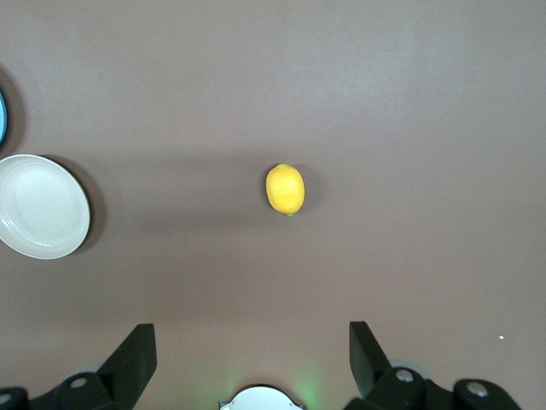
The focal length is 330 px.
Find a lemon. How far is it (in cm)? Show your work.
Location: (285, 187)
Opposite edges: (285, 164), (285, 213)
Span in pixels = 213 − 164 = 49 px
True span ≈ 8.2 cm
Distance = focal length × true span / span in pixels = 330 × 8.2 / 49 = 55.2 cm
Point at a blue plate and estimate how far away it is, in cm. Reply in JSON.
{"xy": [2, 127], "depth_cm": 56.1}
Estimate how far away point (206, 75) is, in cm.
53.7
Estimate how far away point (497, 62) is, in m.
0.51
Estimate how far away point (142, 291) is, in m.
0.66
